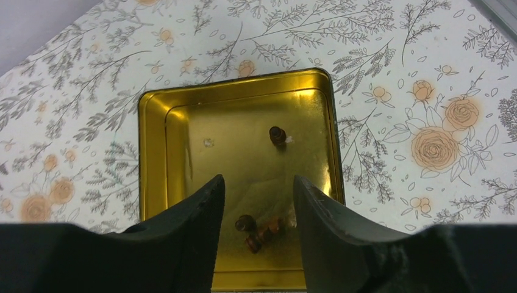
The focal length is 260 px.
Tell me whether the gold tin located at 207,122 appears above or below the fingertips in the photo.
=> above
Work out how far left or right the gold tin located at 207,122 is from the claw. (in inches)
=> left by 2.2 in
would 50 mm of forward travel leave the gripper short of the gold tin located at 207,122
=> yes
